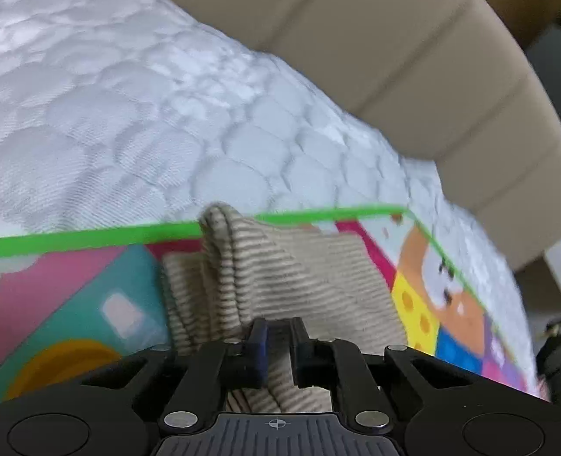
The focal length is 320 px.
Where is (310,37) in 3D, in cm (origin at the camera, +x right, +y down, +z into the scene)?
(4.5, -28.6, 42.6)

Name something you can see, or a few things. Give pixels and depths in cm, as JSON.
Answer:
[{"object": "quilted bed", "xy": [102, 103], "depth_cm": 22.5}]

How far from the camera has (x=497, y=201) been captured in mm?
603

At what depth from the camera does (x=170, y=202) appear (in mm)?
221

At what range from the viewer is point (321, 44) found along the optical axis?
43.1 centimetres

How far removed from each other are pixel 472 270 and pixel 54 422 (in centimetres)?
58.7

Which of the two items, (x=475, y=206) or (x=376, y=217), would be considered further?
(x=475, y=206)

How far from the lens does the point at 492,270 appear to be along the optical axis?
0.59m

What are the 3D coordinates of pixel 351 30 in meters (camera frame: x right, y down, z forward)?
(0.105, -0.296, 0.411)

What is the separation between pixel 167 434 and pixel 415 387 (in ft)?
0.19

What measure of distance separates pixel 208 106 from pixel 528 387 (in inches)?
27.35

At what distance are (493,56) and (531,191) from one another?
33.9 centimetres

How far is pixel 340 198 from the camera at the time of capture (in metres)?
0.35

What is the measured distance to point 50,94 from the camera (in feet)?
0.64

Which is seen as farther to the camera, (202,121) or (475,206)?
(475,206)

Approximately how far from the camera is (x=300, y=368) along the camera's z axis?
0.10 m

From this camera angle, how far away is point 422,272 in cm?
37.3

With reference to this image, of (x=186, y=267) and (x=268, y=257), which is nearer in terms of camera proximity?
(x=268, y=257)
